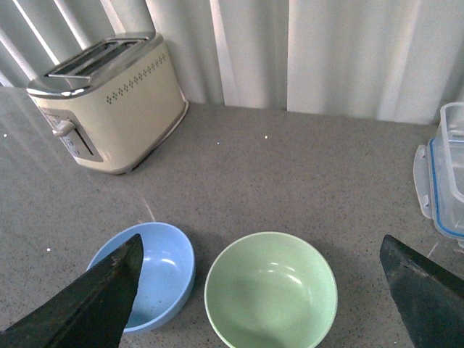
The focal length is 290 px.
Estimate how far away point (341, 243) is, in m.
0.369
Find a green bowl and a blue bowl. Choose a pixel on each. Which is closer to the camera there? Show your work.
Green bowl: pixel (271, 286), depth ≈ 33.6 cm
Blue bowl: pixel (168, 266), depth ≈ 37.7 cm
Compare the depths: 33.6 < 37.7
Closer: green bowl
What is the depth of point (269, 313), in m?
0.320
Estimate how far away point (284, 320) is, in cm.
31.3
